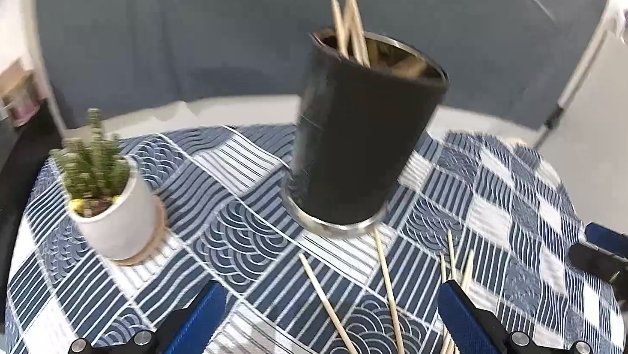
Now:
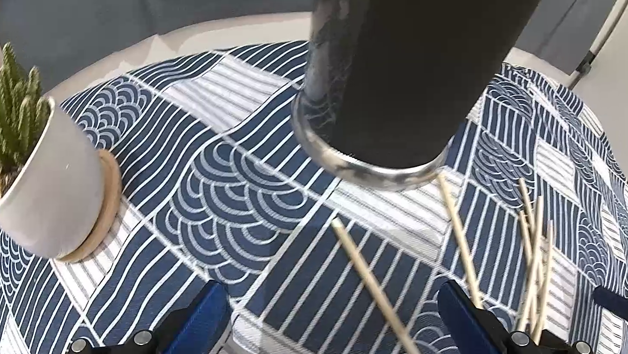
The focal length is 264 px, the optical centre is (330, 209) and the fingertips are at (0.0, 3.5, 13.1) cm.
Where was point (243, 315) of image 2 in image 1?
[243, 302]
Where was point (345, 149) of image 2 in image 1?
[311, 212]
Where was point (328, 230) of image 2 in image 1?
[297, 260]
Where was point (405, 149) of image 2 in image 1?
[349, 213]
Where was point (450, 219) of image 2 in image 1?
[379, 259]
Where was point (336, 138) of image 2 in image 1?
[305, 205]
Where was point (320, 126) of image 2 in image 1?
[297, 195]
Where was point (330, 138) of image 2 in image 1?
[302, 205]
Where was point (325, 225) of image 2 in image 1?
[295, 257]
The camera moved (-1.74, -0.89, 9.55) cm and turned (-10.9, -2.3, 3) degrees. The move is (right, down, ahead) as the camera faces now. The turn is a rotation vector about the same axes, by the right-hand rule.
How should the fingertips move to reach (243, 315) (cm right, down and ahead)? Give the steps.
In image 1: (243, 302)
Lens distortion: noticeable, but triangulation still works here
Without the rotation = (243, 302) rotated by (10.9, 2.3, -3) degrees = (262, 252)
Shift in y = 252 − 315 = -63 px
Pixels from centre = 252 − 209 = 43 px
Depth = (focal length × move down − pixels from centre × move ahead) / shift = (264 × (-0.89) − 43 × 9.55) / (-63) = (-234.96 − 410.65) / (-63) = -645.61 / (-63) = 10.2 cm
Right of the camera ≈ -3.8 cm
Down from the camera ≈ 4.6 cm
From the fingertips = (right, down, depth) − fingertips = (-3.8, 4.6, 10.2) − (0.0, 3.5, 13.1) = (-3.8, 1.1, -2.9) cm
If I closed now, would that point be between the fingertips? maybe
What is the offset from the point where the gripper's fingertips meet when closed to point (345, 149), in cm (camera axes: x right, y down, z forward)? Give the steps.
In image 1: (311, 212)
Lens distortion: small
Without the rotation = (311, 212) rotated by (10.9, 2.3, -3) degrees = (320, 162)
Shift in x = 320 − 345 = -25 px
Pixels from centre = 320 − 330 = -10 px
Depth = (focal length × move right − pixels from centre × move ahead) / shift = (264 × (-1.74) − (-10) × 9.55) / (-25) = (-459.36 − (-95.5)) / (-25) = -363.86 / (-25) = 14.6 cm
Right of the camera = (x − centre x) × depth / focal length = (345 − 330) × 14.6 / 264 = 0.8 cm
Down from the camera = (y − centre y) × depth / focal length = (149 − 209) × 14.6 / 264 = -3.3 cm
From the fingertips = (right, down, depth) − fingertips = (0.8, -3.3, 14.6) − (0.0, 3.5, 13.1) = (0.8, -6.8, 1.5) cm
If I closed now, would that point be between the fingertips? no
